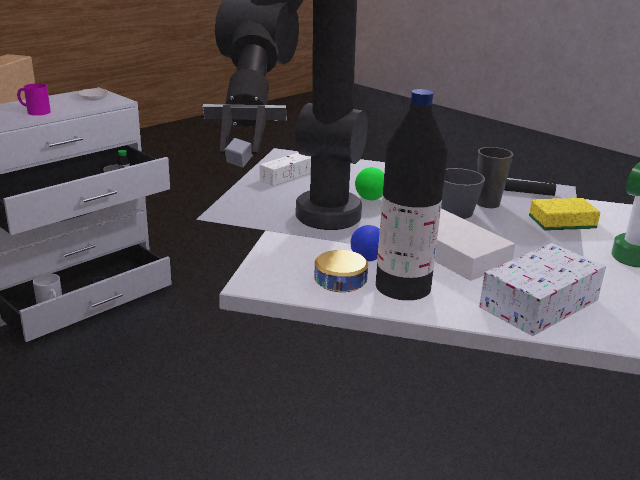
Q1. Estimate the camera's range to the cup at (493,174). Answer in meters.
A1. 1.37

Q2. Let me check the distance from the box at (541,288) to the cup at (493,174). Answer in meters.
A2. 0.42

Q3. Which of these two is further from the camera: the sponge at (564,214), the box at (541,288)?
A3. sponge

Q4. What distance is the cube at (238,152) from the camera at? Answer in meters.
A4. 0.92

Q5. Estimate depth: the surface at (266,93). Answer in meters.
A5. 1.01

